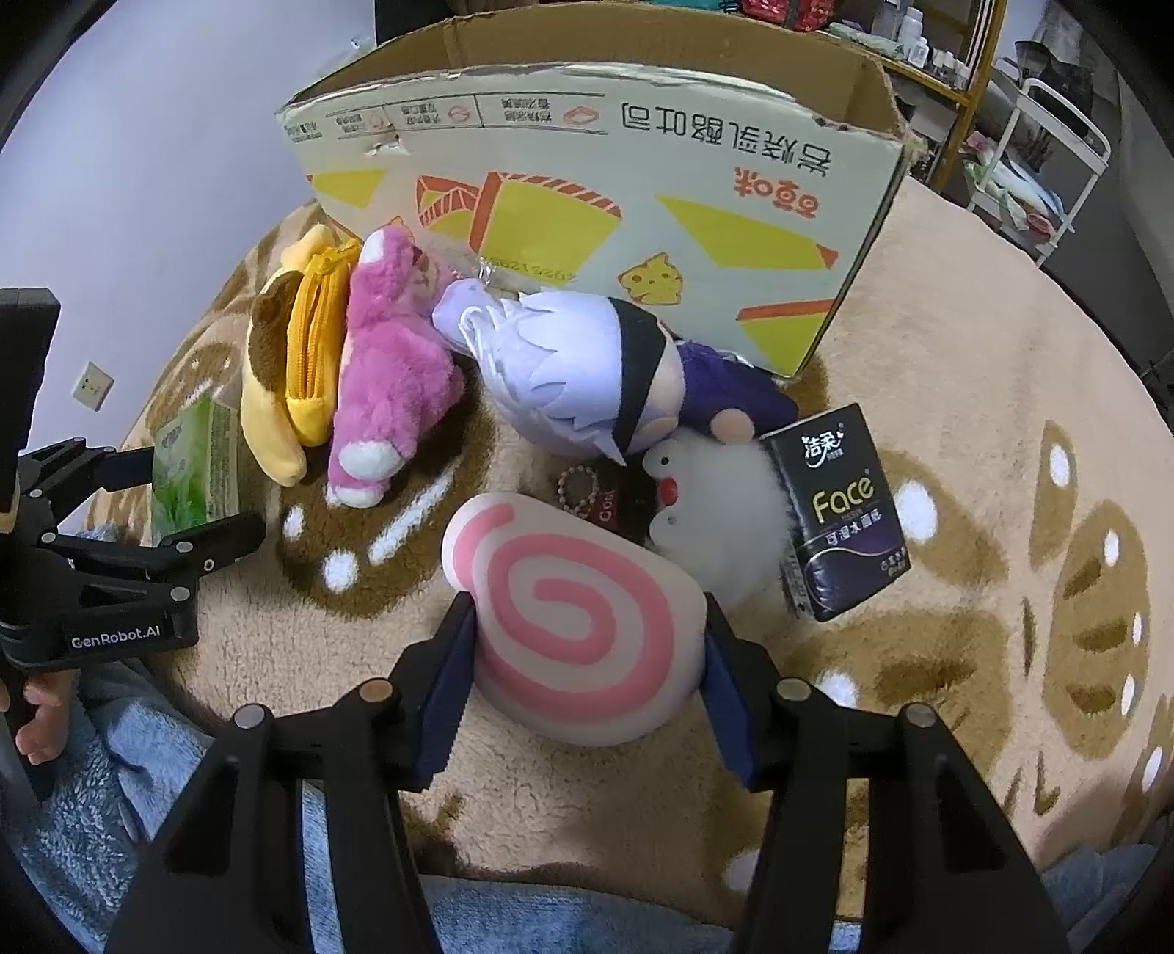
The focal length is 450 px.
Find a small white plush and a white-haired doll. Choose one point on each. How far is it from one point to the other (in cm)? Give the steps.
Small white plush: at (723, 521), depth: about 12.0 cm
White-haired doll: at (585, 372), depth: about 12.3 cm
Difference in the image plane: about 5.6 cm
Depth difference = 12.3 - 12.0 = 0.3 cm
Total distance = sqrt(difference in the image plane^2 + depth difference^2) = sqrt(5.6^2 + 0.3^2) = 5.6 cm
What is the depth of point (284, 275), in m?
0.128
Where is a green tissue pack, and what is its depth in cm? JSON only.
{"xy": [202, 435], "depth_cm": 14.7}
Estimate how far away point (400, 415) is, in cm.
13.0
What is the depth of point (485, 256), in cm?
17.6
